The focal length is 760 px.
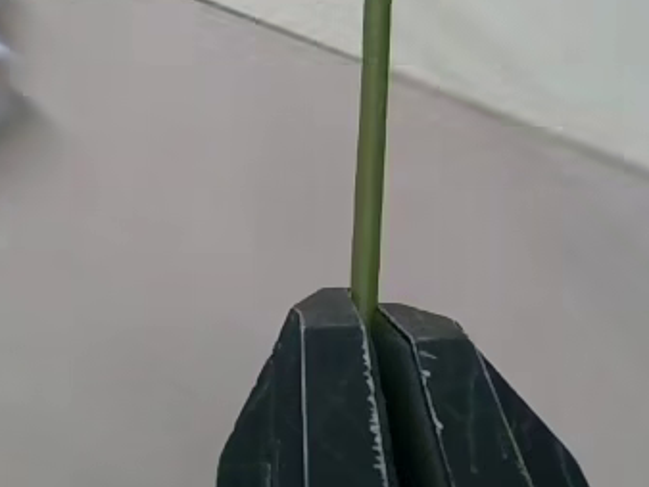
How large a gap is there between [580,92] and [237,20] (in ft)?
0.47

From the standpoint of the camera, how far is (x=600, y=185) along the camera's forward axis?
0.28 m

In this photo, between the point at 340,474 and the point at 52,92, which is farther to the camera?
the point at 52,92

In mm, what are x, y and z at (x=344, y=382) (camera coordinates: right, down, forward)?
(2, 13, 70)

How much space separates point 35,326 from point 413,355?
136 mm

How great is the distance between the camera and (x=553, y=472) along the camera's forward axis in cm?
6.5

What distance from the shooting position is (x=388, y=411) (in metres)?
0.07

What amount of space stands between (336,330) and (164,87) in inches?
7.42

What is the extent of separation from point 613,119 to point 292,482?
285 mm

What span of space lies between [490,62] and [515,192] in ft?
0.23

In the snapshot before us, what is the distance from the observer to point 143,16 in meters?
0.27

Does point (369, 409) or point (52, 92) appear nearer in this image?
point (369, 409)

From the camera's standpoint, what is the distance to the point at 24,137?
0.22m

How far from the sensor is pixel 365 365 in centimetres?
7.2

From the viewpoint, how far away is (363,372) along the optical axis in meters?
0.07

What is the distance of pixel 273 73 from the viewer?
0.879 ft

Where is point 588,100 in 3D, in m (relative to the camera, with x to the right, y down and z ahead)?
(0.107, -0.058, 0.313)

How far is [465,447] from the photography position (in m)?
0.07

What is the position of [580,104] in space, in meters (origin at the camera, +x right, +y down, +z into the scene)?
(0.102, -0.056, 0.309)

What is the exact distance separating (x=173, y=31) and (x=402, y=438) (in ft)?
0.74

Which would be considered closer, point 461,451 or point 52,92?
point 461,451
